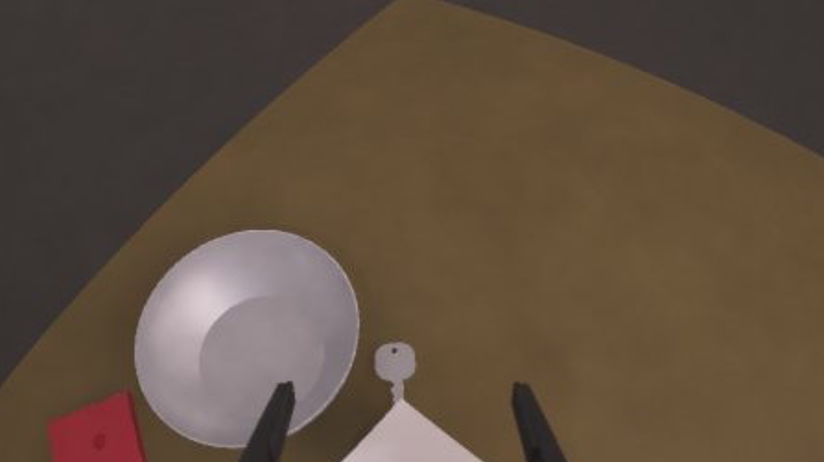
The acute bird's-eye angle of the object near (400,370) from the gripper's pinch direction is 86°.
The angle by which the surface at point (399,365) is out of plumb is 90°.
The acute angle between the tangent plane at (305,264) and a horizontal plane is 57°.
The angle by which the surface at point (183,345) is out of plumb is 44°.
